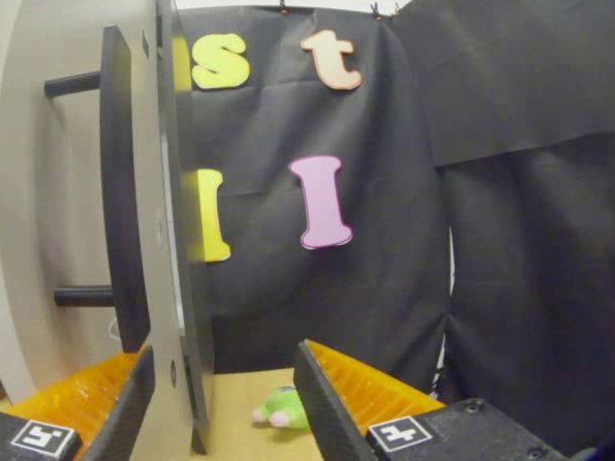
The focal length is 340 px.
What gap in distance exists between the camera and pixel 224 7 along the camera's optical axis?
0.909 metres

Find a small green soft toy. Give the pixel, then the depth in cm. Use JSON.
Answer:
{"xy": [282, 408], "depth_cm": 53.6}

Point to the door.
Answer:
(150, 254)

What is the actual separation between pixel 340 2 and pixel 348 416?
1370mm

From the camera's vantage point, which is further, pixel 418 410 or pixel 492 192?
pixel 492 192

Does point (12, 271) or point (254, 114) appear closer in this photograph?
point (12, 271)

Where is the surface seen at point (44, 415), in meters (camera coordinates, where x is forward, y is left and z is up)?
(0.061, 0.072, -0.066)

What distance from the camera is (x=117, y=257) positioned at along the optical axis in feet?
0.365

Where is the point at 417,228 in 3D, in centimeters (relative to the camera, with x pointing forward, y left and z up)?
(99.0, -34.2, 0.3)

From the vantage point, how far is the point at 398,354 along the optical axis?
1014mm

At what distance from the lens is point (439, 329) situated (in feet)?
3.346

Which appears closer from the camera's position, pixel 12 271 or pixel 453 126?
pixel 12 271

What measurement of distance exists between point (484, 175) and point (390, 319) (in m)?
0.558

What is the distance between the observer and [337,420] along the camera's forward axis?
89mm

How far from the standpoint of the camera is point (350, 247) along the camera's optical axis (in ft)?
3.190

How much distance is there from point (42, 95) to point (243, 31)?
3.578ft

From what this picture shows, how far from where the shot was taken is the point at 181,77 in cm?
45.8

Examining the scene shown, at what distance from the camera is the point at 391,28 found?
0.989m

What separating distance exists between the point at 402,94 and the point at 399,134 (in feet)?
0.539
